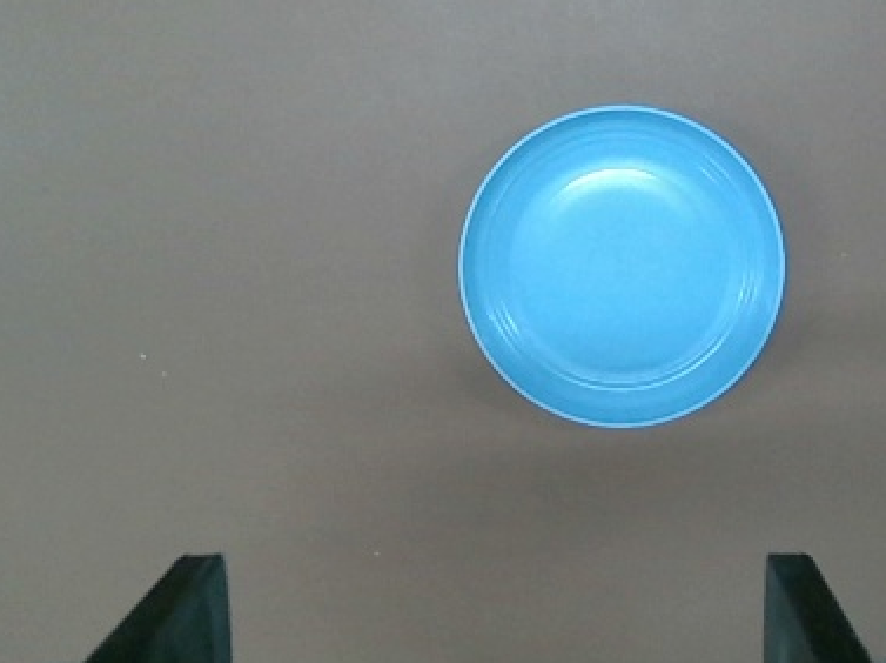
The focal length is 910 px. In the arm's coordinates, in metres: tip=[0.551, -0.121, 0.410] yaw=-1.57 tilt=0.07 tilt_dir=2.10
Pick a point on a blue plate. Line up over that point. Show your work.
Blue plate: at (621, 238)
Spot straight below the gripper: (580, 250)
Gap right in the picture ≈ 0.026 m
Gap up in the picture ≈ 0.007 m
Picture right, in the arm's axes = (cos(yaw), sin(yaw)) = (cos(-1.57), sin(-1.57)) = (0.001, -1.000)
Picture up, in the arm's axes = (-sin(yaw), cos(yaw)) = (1.000, 0.001)
Move = gap right × picture right + gap up × picture up = 0.026 × (0.001, -1.000) + 0.007 × (1.000, 0.001) = (0.007, -0.026) m
Target = tip + move = (0.551, -0.121) + (0.007, -0.026) = (0.558, -0.147) m
Distance to move = √(0.007² + (-0.026)²) = 0.027 m
Lined up to begin with (within 0.02 m)? 0.027 ≥ 0.02, so no
